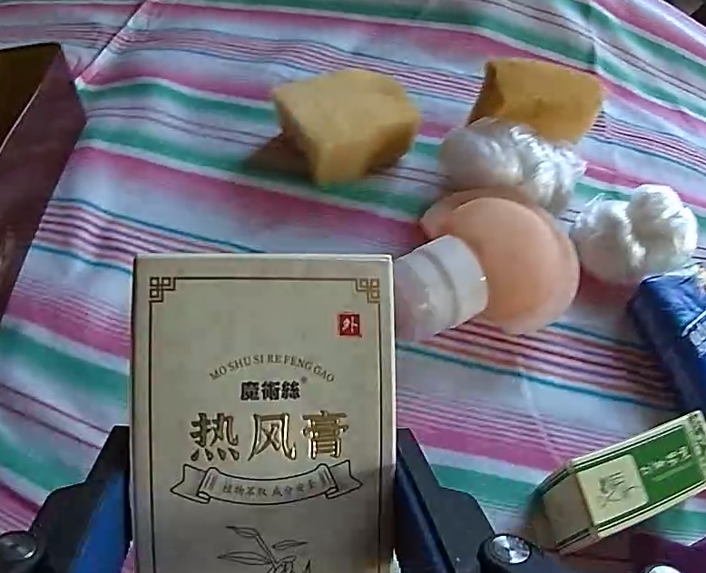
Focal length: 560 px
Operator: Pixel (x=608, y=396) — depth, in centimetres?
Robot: approximately 22.8 cm
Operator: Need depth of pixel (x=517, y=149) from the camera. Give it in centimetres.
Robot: approximately 25.7 cm
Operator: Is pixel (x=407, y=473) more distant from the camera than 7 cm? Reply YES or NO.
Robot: YES
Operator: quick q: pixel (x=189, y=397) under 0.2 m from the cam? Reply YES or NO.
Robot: YES
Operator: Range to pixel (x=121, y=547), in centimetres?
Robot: approximately 9.2 cm
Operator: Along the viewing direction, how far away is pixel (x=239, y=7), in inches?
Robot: approximately 15.0 in
